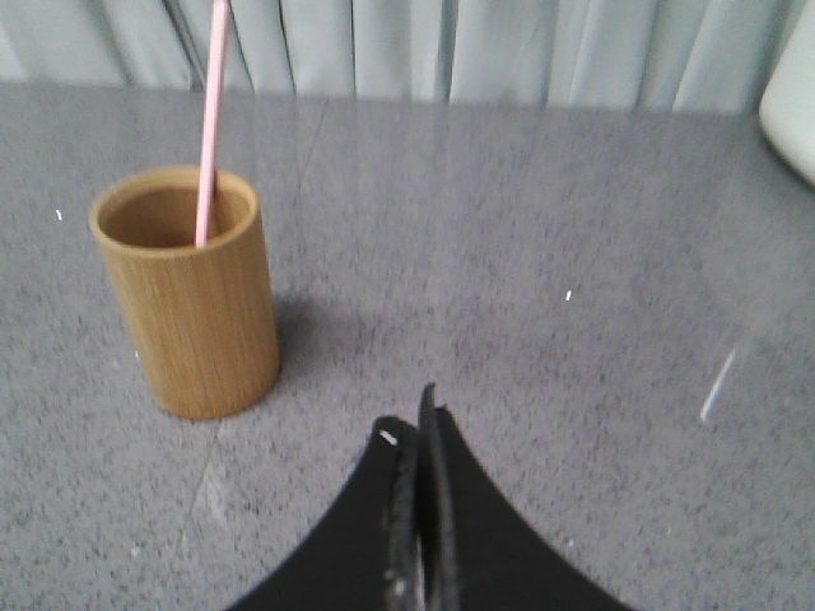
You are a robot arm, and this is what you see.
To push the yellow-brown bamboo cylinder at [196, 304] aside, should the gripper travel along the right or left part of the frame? Left
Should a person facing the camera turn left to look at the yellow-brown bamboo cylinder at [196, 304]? No
